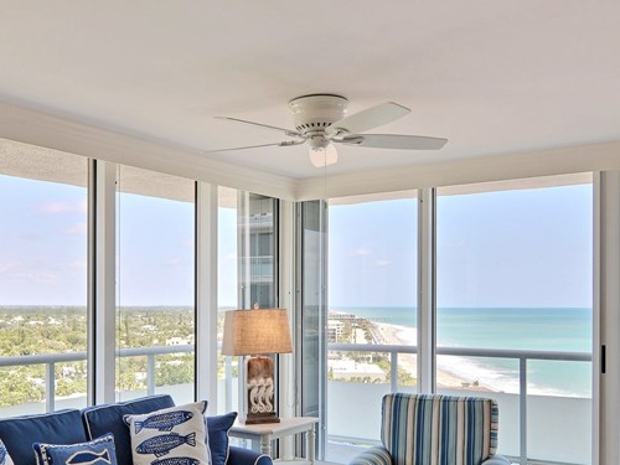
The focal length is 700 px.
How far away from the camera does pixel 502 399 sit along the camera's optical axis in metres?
5.50

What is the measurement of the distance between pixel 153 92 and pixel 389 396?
84.9 inches

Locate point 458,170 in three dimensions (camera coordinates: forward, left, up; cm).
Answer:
(537, -108, 44)

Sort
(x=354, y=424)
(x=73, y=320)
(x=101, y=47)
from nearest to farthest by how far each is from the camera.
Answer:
1. (x=101, y=47)
2. (x=73, y=320)
3. (x=354, y=424)

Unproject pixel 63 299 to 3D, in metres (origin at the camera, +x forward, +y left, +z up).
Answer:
(4.05, 1.48, -0.40)

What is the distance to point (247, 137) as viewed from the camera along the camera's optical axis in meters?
4.51

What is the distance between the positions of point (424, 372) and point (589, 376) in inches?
45.9

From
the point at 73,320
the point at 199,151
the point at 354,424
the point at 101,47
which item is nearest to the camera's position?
the point at 101,47

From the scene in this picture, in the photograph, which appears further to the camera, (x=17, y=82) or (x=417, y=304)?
(x=417, y=304)

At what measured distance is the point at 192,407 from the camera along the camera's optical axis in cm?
373

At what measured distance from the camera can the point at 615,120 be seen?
168 inches

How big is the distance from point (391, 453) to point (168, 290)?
1953 mm

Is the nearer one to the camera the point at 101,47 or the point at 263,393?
the point at 101,47

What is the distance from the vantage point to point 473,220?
558cm

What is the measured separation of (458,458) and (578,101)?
1970 mm

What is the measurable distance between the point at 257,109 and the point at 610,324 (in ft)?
9.19

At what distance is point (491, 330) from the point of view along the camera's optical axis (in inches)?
217

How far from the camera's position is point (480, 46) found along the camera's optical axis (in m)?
2.97

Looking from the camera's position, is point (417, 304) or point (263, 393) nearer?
point (263, 393)

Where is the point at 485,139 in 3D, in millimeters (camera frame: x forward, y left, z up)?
(4663, -1101, 575)

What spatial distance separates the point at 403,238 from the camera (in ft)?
18.9

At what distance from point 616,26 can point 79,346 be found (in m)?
3.20

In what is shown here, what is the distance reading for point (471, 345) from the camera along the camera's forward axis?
547cm
